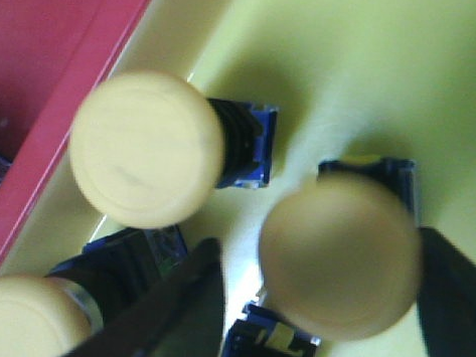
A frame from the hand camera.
Question: Depth estimate for the yellow button, please. I need it in metres. Format: JSON
Answer: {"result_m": 0.109}

Question: check: width of the yellow button < 0.02 metres? Format: JSON
Answer: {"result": false}

